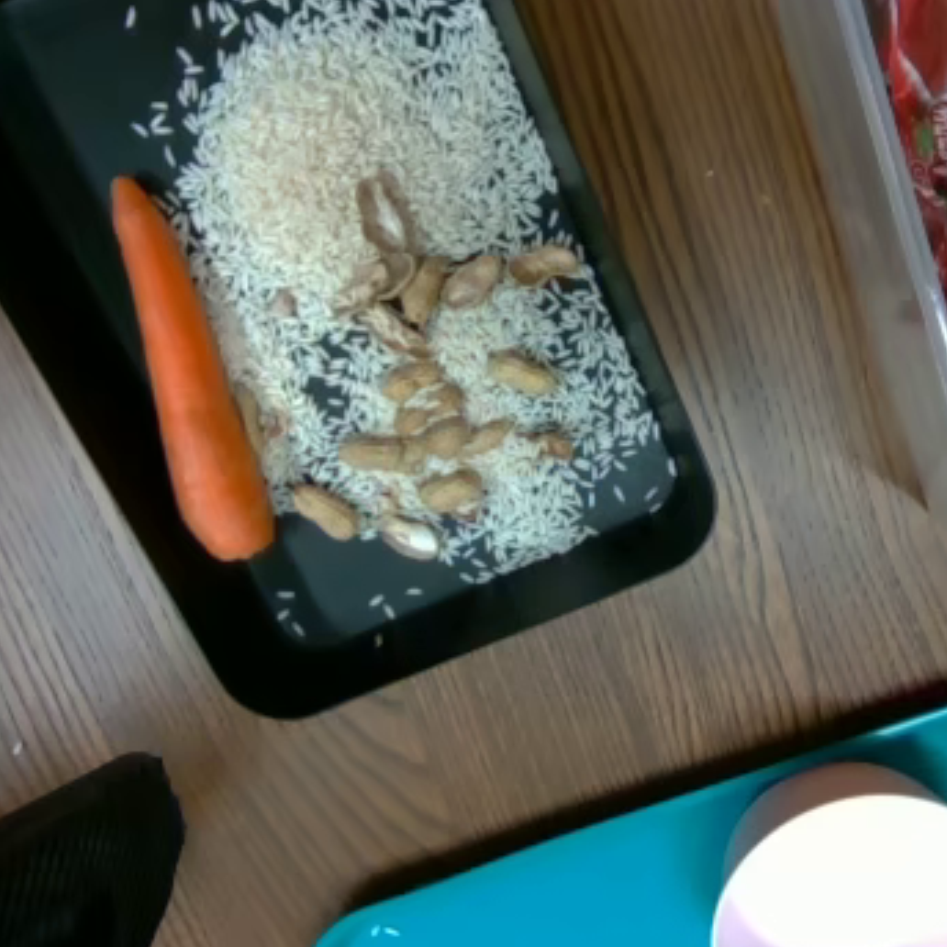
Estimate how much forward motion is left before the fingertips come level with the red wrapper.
22.4 centimeters.
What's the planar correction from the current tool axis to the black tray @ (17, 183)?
Left: 20.0 centimeters / up: 3.4 centimeters.
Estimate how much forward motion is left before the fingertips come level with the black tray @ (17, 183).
24.4 centimeters.
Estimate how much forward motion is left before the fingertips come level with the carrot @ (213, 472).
20.8 centimeters.
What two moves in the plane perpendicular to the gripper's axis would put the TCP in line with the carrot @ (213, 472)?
Left: 13.6 centimeters / down: 5.8 centimeters.
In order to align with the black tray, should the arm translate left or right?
Left.
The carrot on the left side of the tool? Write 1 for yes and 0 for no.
1
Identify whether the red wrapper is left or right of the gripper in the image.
Right.
